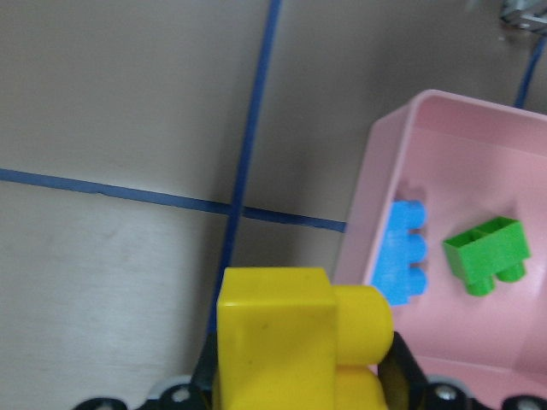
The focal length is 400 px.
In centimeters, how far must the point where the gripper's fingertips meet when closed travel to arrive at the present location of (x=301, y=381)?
3.2

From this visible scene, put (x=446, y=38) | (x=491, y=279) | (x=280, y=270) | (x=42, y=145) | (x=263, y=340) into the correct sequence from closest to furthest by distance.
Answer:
1. (x=263, y=340)
2. (x=280, y=270)
3. (x=42, y=145)
4. (x=446, y=38)
5. (x=491, y=279)

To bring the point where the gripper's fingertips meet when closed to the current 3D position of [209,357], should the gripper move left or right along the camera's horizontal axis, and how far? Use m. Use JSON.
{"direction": "left", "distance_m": 0.034}

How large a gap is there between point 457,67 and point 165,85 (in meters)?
0.254

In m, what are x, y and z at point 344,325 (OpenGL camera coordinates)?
(0.023, -0.041, -0.135)

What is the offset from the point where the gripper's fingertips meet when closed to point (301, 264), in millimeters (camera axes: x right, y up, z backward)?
(10, 6, -194)

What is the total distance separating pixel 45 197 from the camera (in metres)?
0.323

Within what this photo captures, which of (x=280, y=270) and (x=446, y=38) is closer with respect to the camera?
(x=280, y=270)

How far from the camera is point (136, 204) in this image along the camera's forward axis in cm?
33.3

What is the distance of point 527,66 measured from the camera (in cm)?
36.0

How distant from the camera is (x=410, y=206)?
34.4 cm

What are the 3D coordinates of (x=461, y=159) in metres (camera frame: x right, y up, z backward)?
(0.169, 0.043, -0.359)

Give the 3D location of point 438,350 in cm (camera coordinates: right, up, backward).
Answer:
(15.7, -13.9, -38.3)

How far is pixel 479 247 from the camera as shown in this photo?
0.348 meters

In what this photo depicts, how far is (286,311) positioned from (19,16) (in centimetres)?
32.5

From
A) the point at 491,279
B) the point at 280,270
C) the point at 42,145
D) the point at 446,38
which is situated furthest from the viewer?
the point at 491,279

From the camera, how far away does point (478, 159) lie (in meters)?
0.361

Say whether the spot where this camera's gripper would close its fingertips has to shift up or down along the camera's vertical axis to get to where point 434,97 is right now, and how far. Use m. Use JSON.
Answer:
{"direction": "up", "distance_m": 0.129}

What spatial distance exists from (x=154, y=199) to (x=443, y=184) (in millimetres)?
256

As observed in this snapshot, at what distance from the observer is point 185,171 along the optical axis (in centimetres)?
33.4

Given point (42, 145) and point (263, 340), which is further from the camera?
point (42, 145)

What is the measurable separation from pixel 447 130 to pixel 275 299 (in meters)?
0.278

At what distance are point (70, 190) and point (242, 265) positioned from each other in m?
0.155

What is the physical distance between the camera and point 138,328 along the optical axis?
346mm

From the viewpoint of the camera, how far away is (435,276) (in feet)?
1.218

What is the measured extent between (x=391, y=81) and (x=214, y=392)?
0.997ft

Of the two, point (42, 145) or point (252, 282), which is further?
point (42, 145)
